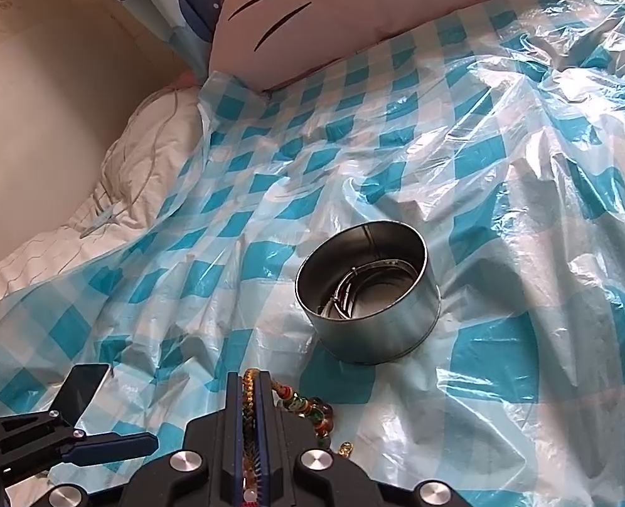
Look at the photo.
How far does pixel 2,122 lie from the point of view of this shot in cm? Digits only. 71.0
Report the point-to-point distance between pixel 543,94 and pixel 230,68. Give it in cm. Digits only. 73.0
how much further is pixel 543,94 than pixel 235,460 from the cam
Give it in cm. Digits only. 27.0
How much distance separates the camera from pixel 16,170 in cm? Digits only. 73.2
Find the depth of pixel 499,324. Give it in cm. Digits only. 22.0
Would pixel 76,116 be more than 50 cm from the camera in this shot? yes
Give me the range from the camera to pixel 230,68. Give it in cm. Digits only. 85.4
